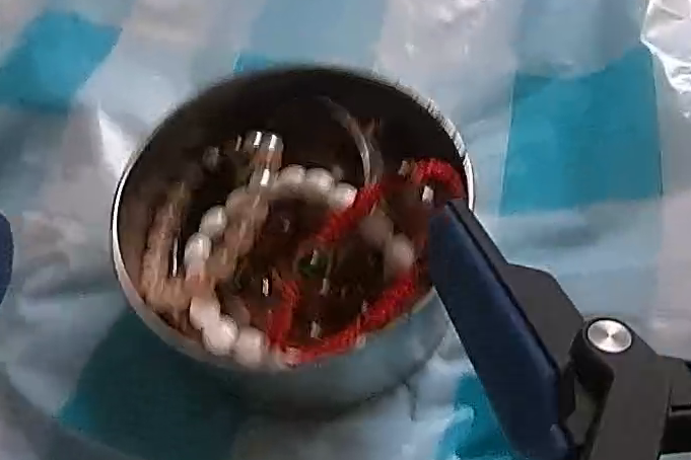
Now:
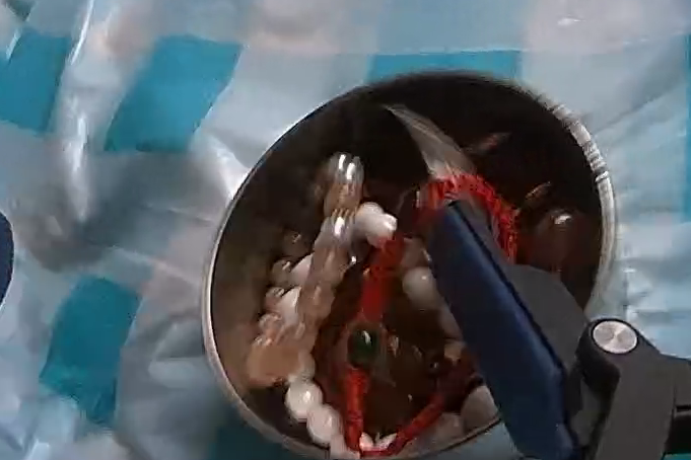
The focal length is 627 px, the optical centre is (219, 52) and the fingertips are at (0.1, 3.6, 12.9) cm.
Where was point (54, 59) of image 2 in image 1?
out of view
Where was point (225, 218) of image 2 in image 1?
[126, 170]
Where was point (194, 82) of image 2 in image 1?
[75, 53]
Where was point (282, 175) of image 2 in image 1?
[177, 137]
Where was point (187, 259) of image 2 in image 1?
[56, 209]
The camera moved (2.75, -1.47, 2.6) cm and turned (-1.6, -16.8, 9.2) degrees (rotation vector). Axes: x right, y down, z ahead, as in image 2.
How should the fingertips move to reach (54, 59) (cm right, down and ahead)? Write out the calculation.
Same point in image 1: out of view, so can't triangulate
Depth: about 32.9 cm
Right of the camera: about -8.9 cm
Down from the camera: about 0.4 cm
From the fingertips = (right, down, depth) - fingertips = (-8.9, 0.4, 32.9) - (0.1, 3.6, 12.9) = (-9.0, -3.2, 20.0) cm
Between the fingers? no
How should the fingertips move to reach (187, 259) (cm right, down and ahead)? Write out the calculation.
Same point in image 1: (56, 209)
Lens distortion: small
Without the rotation = (56, 209) rotated by (1.6, 16.8, -9.2) degrees = (268, 195)
Shift in x = 268 - 187 = 81 px
Pixels from centre = 268 - 219 = 49 px
Depth = (focal length * move right - pixels from centre * move ahead) / shift = (627 * 2.75 - 49 * 2.6) / 81 = (1724.25 - 127.4) / 81 = 1596.85 / 81 = 19.7 cm
Right of the camera: about -1.1 cm
Down from the camera: about 6.8 cm
From the fingertips = (right, down, depth) - fingertips = (-1.1, 6.8, 19.7) - (0.1, 3.6, 12.9) = (-1.2, 3.2, 6.8) cm
Between the fingers? no
